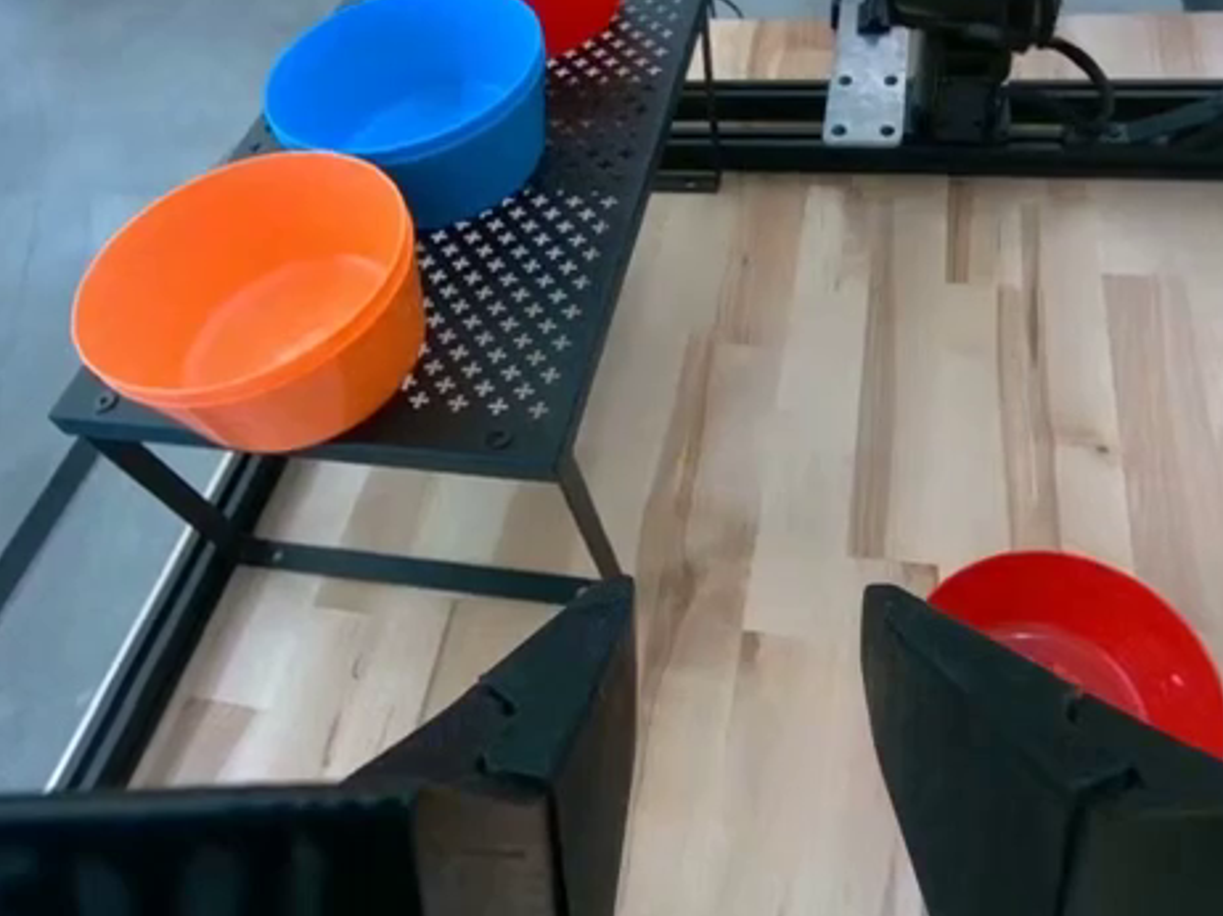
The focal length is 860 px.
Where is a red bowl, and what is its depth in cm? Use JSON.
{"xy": [1046, 602], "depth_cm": 36.7}
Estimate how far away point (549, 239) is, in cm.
36.1
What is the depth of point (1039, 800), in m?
0.064
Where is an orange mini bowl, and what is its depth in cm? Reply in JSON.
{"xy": [252, 300], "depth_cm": 34.4}
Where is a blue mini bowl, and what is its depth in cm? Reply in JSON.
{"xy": [403, 88], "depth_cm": 40.3}
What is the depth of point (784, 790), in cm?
35.8
